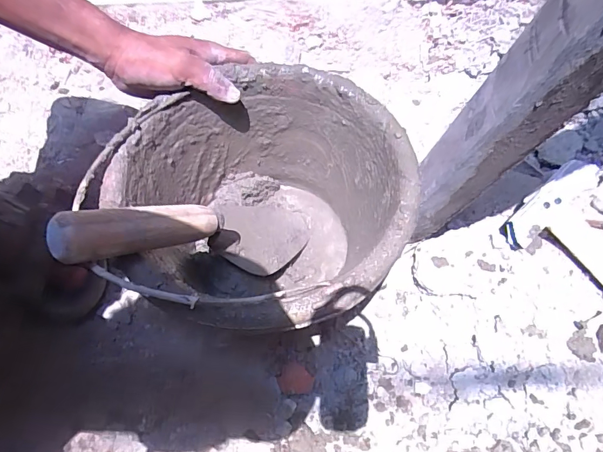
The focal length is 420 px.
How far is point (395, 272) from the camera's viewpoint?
18.58 inches

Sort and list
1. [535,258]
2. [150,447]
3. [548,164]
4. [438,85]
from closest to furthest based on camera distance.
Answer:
[150,447], [535,258], [548,164], [438,85]

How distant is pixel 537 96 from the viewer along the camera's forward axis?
256mm

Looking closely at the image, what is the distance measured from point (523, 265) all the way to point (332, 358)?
0.232 meters

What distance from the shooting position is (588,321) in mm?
440

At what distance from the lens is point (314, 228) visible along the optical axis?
48.6 cm

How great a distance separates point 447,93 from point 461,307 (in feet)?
1.030

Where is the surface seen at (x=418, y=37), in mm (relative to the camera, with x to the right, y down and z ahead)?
(174, -282, 631)

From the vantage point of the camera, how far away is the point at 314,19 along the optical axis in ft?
2.168

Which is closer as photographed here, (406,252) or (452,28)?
(406,252)

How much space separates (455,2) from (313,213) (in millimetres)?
438

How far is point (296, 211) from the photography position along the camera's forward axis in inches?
19.52

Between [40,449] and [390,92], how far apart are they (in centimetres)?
59.0

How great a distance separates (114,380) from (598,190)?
0.591 meters

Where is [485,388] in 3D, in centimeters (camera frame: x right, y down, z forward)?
(18.3, 16.2, 42.0)

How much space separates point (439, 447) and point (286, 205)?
297mm

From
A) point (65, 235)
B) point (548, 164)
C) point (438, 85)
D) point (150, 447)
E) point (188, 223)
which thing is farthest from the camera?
point (438, 85)

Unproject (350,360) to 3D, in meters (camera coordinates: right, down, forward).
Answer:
(0.052, 0.142, 0.444)

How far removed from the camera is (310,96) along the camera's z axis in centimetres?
40.9

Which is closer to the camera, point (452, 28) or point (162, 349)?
point (162, 349)

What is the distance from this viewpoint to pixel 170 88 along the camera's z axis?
0.372 meters

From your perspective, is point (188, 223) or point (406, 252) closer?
point (188, 223)

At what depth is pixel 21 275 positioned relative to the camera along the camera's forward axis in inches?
17.40
